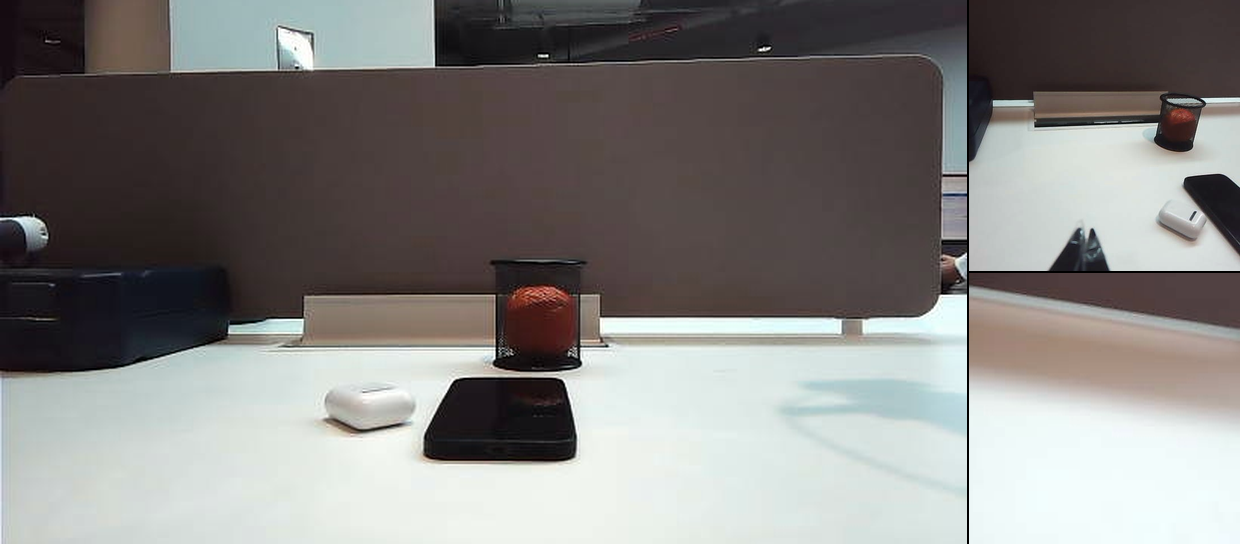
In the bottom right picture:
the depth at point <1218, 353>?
64.1 cm
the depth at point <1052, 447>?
55.3 cm
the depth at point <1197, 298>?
58.7 cm
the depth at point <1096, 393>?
59.4 cm
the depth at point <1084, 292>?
59.9 cm
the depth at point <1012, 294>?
65.6 cm
